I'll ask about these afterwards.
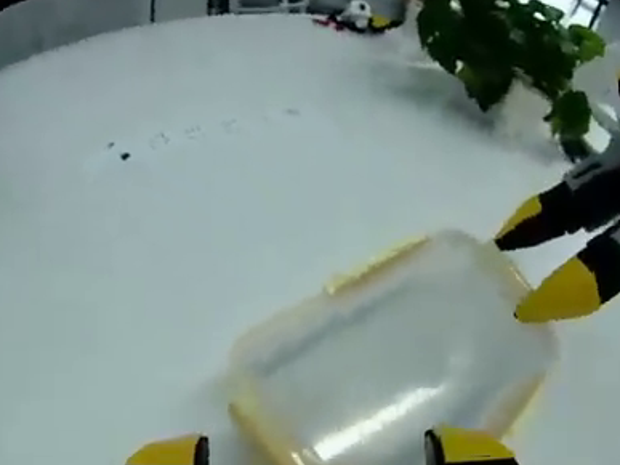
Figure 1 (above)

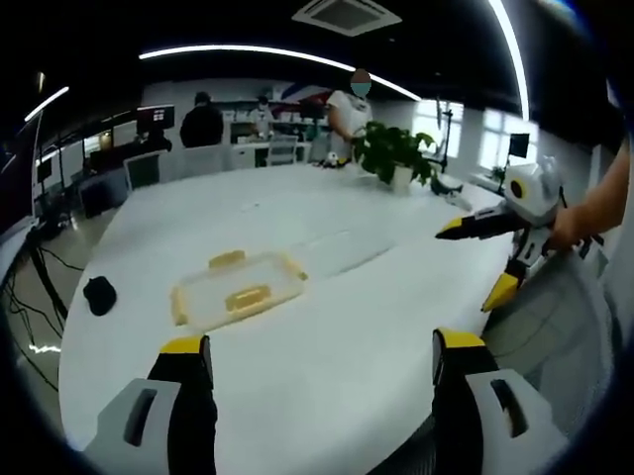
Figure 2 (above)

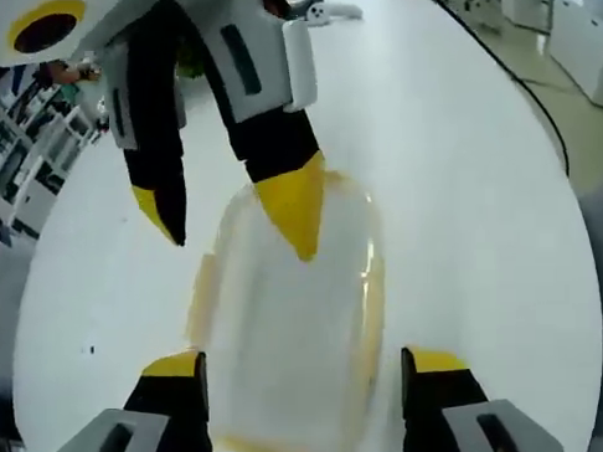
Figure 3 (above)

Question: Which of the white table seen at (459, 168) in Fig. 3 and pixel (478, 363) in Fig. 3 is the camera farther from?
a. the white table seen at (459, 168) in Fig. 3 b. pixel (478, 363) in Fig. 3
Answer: a

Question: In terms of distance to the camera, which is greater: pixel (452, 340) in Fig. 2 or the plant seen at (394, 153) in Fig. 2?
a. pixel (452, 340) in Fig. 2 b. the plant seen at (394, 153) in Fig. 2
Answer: b

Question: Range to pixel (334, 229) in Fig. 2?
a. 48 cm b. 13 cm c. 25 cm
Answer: a

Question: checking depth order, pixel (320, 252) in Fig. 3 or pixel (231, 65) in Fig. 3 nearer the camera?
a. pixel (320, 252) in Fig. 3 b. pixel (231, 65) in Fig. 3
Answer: b

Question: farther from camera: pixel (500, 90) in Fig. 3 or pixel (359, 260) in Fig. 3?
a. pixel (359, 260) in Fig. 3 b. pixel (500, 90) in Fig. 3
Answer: b

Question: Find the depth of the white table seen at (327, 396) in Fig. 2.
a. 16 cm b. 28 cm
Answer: a

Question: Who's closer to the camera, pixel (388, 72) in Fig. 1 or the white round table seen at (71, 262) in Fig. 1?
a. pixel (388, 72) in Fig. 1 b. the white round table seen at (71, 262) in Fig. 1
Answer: b

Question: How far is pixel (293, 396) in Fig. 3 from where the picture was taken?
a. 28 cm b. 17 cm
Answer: b

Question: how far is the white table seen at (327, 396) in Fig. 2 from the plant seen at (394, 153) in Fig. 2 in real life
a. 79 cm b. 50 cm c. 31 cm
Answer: a

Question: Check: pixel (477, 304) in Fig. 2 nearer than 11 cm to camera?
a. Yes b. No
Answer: b

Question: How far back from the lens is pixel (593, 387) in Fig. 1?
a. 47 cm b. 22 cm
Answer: b

